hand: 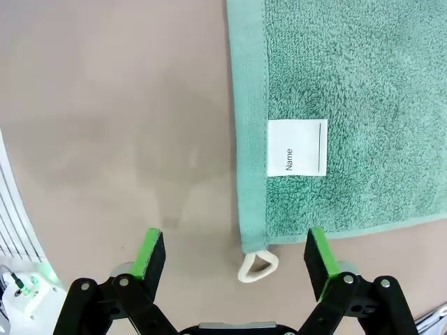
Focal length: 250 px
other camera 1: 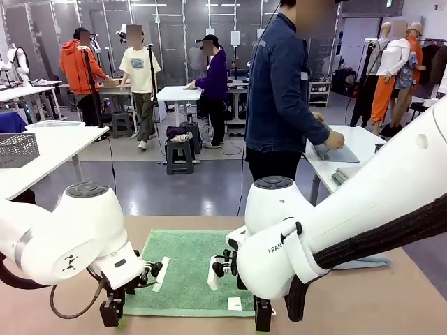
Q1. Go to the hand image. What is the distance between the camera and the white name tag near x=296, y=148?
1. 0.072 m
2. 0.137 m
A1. 2.

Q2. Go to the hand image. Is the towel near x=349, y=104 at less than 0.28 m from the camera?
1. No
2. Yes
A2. 2.

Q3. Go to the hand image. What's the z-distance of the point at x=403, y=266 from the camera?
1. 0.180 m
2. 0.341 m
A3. 1.

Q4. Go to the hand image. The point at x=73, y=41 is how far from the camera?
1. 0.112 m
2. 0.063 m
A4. 1.

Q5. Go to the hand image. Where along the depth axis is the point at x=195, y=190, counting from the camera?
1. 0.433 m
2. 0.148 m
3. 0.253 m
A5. 2.

